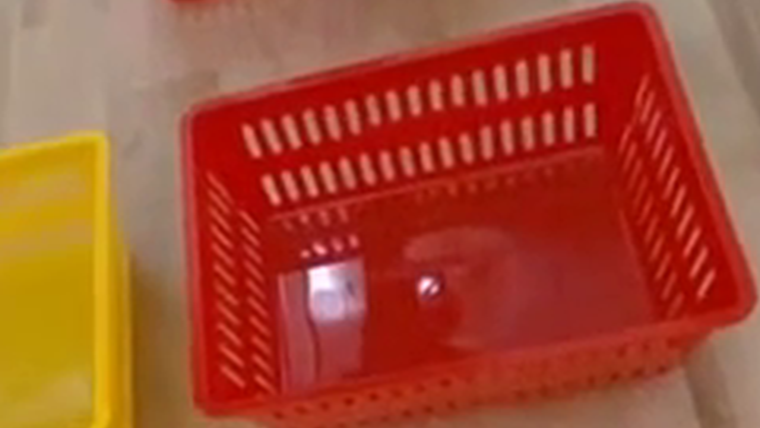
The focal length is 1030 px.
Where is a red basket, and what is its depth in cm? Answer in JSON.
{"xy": [463, 245], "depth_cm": 34.7}
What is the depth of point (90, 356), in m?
0.363
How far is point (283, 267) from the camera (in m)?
0.360
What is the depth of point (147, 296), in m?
0.374
